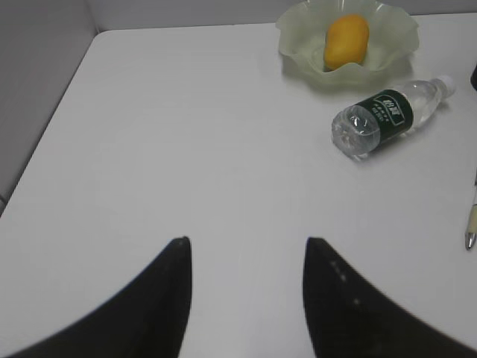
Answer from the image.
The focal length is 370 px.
how wide would u say the mango @ [348, 33] is
Measure in inches. Reply in plain English.
Just about 2.3 inches.

With the gripper opened to 3 inches, will the bottle @ [398, 110] fit between the fingers?
yes

How far would I have to move to get from the pen @ [471, 235] to the mango @ [348, 33] in a straight line, in inches? Reply in plain English.
roughly 12.6 inches

